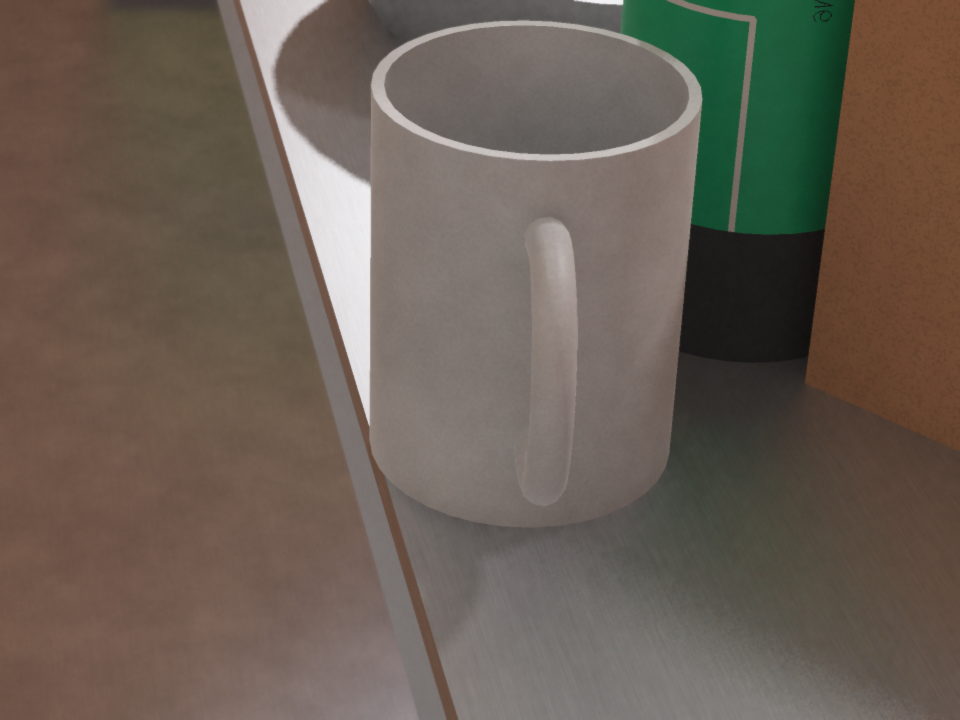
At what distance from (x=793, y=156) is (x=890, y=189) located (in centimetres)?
3.0

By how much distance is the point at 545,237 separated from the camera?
46.7cm

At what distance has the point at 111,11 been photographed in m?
2.470

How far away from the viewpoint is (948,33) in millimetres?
511

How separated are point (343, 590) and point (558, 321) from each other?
3.743 ft

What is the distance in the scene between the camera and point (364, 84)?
736mm

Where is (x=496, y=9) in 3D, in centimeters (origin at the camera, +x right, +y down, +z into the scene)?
(0.5, -11.5, 70.5)

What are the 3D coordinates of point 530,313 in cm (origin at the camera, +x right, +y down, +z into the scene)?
(1.2, -1.1, 49.1)

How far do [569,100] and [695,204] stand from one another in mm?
50

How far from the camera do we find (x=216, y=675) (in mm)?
1494

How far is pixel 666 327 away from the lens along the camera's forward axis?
0.515 m

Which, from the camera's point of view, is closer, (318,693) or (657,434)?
(657,434)

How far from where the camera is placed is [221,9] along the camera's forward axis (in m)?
0.851

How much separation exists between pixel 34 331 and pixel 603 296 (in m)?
1.440

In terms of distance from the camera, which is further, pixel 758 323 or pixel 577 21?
pixel 577 21

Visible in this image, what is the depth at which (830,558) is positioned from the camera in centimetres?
51.6

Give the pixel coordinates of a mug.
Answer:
[513, 230]
